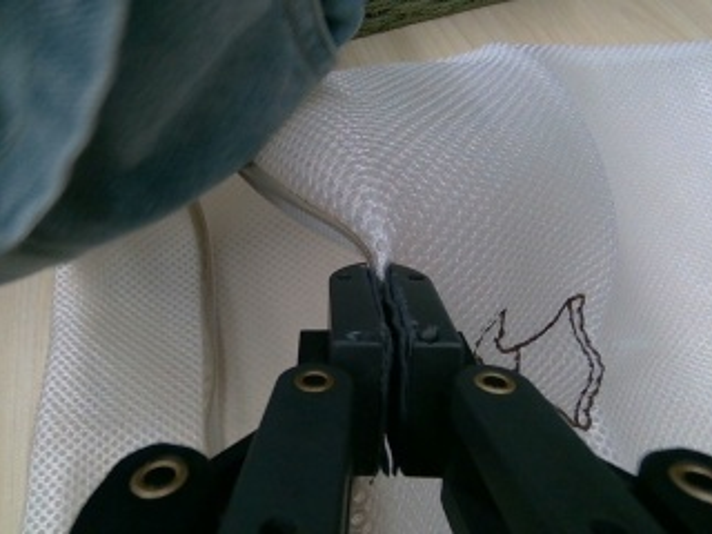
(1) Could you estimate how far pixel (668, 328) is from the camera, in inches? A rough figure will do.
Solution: It's roughly 10 in from the lens.
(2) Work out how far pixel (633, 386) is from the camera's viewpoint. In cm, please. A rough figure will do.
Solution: Close to 24 cm.
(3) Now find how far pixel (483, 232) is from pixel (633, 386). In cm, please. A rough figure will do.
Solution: Looks like 14 cm.
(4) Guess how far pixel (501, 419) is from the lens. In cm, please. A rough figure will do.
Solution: Depth: 6 cm.
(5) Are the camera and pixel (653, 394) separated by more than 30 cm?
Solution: no
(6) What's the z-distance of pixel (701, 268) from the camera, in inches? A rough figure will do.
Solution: Estimated at 10 in.
